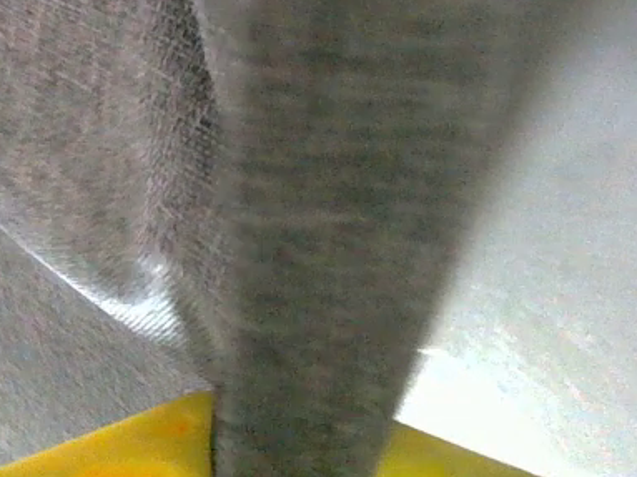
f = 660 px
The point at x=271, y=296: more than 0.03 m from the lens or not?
Yes
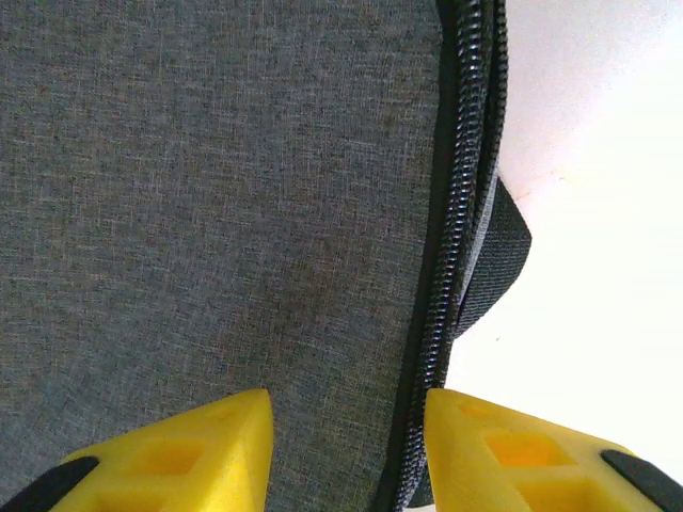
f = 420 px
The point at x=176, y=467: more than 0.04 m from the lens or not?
Yes
